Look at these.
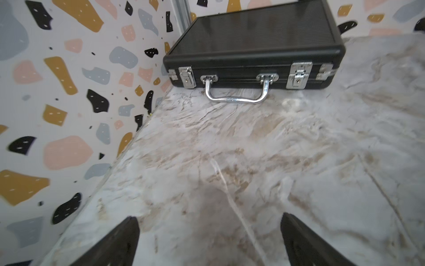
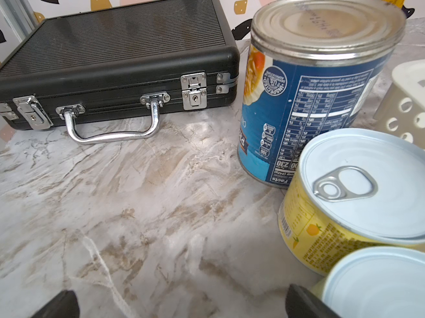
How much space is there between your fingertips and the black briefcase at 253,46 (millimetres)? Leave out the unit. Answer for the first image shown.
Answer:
254
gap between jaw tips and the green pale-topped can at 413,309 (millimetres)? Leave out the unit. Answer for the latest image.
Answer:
93
